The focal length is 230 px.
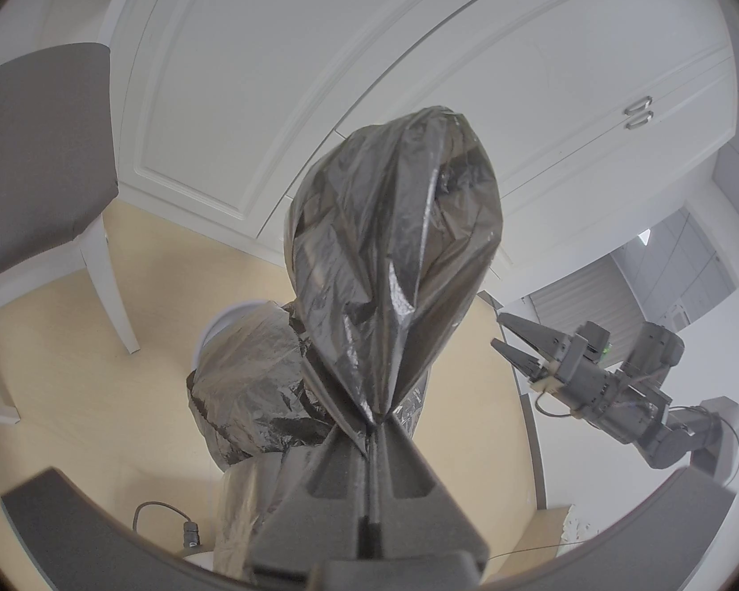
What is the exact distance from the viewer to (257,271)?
639 mm

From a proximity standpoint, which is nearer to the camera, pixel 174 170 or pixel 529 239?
pixel 174 170

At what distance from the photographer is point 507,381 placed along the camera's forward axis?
1.758m

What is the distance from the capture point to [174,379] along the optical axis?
37.9 cm

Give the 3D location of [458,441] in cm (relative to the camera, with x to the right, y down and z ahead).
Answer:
(42.0, 69.2, 94.2)

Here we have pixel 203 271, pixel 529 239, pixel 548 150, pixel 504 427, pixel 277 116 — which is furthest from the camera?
pixel 504 427

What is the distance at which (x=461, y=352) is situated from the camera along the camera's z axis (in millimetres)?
1335

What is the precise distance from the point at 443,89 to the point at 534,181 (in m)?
0.328

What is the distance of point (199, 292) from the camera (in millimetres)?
491

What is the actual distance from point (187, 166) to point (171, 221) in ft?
0.678

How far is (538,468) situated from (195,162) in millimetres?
2787

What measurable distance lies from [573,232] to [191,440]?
3.942ft

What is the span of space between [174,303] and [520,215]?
91.8 centimetres

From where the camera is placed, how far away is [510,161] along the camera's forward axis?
415 mm

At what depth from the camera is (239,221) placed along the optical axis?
0.518m

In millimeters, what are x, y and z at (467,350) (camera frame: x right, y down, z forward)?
(634, 360, 1410)

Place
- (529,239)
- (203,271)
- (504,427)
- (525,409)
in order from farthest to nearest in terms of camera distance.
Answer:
(525,409) → (504,427) → (529,239) → (203,271)

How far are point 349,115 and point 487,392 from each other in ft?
5.398

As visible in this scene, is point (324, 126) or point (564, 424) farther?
point (564, 424)

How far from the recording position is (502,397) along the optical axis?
5.008ft

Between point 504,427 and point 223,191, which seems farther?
point 504,427

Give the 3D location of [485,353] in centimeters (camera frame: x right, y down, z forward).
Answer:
(87.9, 44.6, 161.9)

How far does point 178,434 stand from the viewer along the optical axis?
0.338 m
